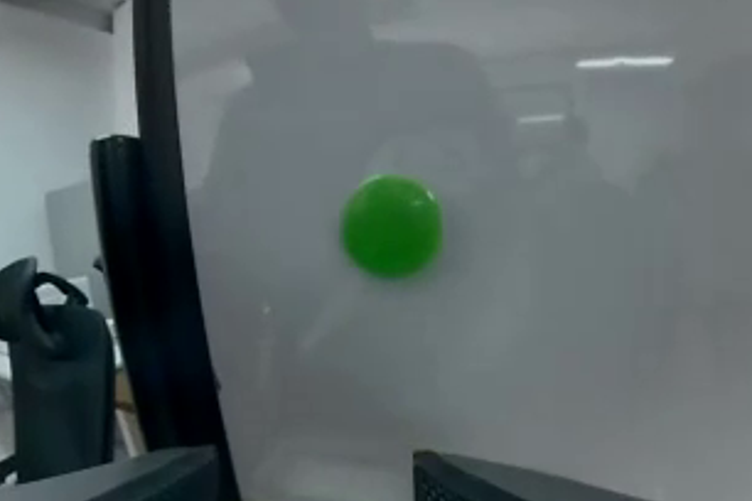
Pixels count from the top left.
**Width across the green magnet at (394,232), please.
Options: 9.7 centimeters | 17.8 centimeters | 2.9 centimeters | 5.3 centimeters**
2.9 centimeters

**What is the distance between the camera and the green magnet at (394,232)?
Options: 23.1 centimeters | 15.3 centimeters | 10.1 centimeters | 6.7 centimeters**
10.1 centimeters

